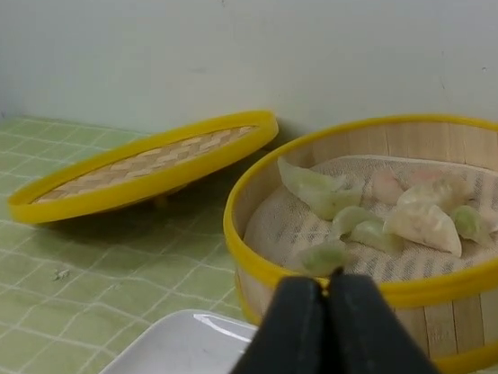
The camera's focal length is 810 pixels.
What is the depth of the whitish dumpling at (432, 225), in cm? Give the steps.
Physical size ≈ 5.1 cm
Edge pixels: (393, 212), (458, 234)
Apparent size = √((458 - 393)² + (234 - 212)²) = 69 px
Depth = focal length × physical size / apparent size = 810 × 5.1 / 69 = 59.9 cm
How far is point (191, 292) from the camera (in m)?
0.66
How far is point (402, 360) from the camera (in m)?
0.09
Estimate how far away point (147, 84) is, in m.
0.93
